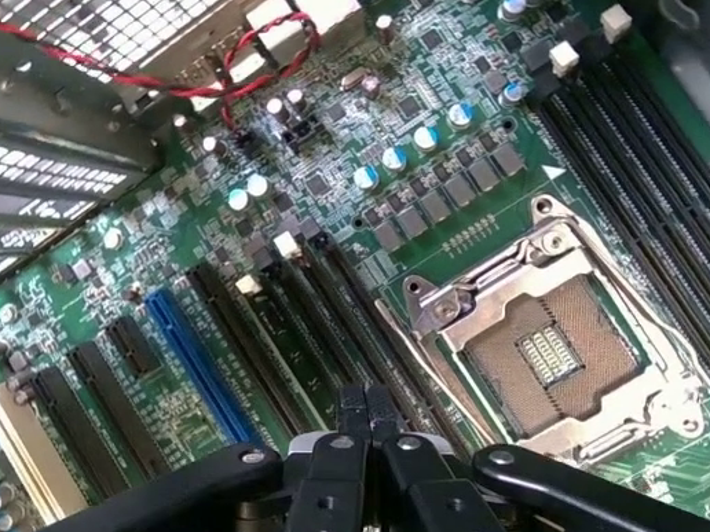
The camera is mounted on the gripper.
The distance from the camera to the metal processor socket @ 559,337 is 0.20m.
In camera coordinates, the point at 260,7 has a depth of 0.18m.
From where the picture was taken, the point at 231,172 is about 0.21m away.
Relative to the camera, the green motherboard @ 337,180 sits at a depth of 0.21m.
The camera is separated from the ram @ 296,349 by 0.21m.
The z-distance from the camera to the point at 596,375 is 0.20m.
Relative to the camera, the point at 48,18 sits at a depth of 0.13m.
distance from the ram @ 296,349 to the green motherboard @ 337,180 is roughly 0.07m
